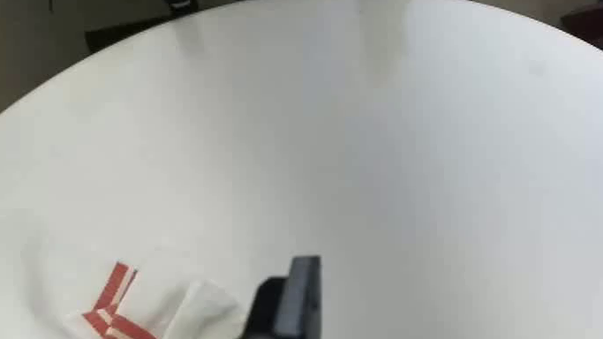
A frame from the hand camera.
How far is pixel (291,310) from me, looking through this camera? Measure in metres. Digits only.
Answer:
0.128
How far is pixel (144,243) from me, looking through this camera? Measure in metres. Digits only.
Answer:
0.511
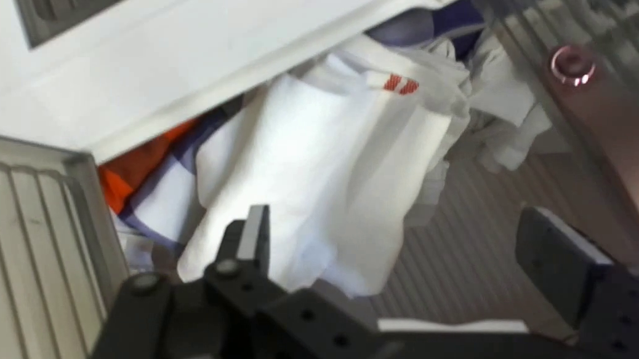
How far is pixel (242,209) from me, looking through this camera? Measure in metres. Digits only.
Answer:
0.264
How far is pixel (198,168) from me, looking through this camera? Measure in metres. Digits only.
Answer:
0.270
